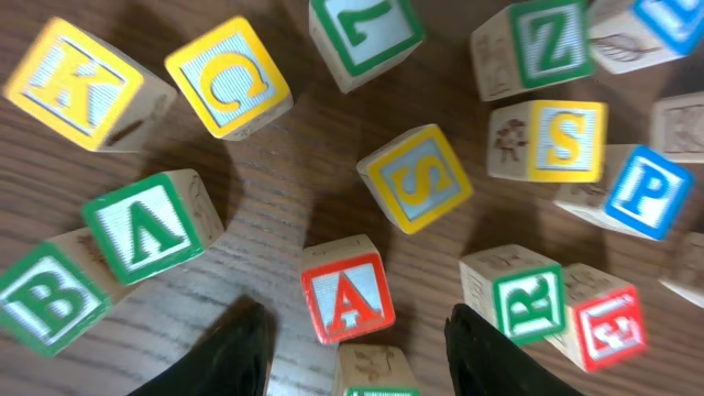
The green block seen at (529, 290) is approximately 0.028 meters in width.
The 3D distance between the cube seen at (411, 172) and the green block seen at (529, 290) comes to 0.066 meters.
